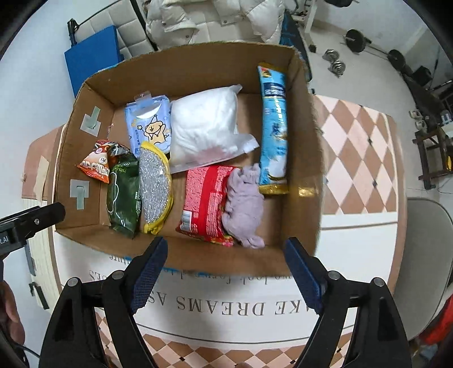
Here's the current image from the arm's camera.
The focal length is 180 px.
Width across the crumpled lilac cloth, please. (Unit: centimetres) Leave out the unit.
4.2
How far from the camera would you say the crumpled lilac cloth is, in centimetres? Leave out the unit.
18.4
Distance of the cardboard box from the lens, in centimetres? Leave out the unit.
18.4
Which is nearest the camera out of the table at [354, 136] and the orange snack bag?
orange snack bag
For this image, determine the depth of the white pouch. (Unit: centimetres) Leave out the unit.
18.0
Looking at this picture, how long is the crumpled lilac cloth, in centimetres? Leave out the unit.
8.9
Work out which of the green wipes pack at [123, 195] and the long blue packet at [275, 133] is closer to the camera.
long blue packet
